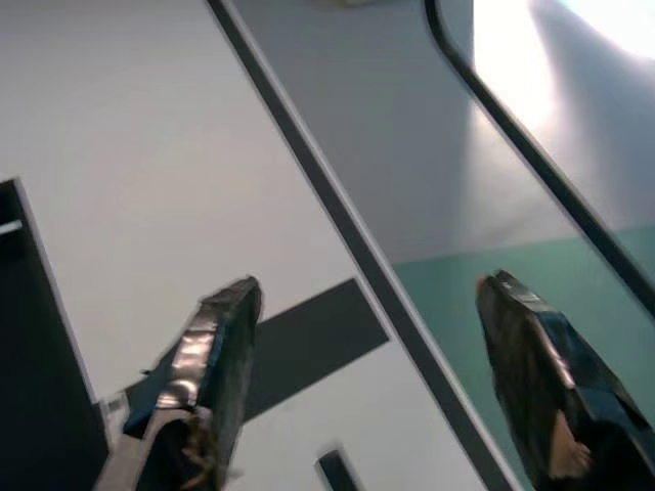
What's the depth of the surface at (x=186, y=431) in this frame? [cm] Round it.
6 centimetres

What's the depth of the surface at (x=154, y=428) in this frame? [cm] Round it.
6 centimetres

